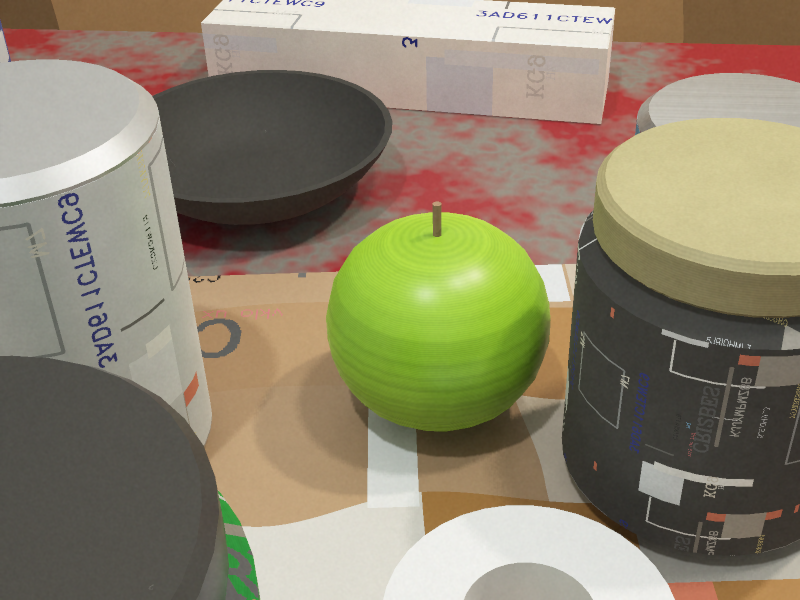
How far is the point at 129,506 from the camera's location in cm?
14.3

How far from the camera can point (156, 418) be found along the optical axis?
0.157 metres

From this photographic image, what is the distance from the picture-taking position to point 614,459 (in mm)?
277

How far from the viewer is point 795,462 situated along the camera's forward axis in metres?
0.260

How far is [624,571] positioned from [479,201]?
20.7cm

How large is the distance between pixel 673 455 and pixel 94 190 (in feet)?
0.499

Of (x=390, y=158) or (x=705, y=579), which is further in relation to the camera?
(x=390, y=158)

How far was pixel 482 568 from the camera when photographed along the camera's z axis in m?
0.260

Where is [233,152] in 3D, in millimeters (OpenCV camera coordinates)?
(-73, -64, 466)

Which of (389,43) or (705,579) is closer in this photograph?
(705,579)

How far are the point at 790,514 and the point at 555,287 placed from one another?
5.32 inches

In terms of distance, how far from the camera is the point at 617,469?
0.910 ft

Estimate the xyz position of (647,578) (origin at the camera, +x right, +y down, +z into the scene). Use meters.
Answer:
(0.059, 0.067, 0.256)

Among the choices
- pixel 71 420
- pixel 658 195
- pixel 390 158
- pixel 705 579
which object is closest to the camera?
pixel 71 420

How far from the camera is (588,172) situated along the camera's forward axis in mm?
452

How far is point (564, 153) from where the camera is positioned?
466mm

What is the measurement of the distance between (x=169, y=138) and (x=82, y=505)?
1.095 ft
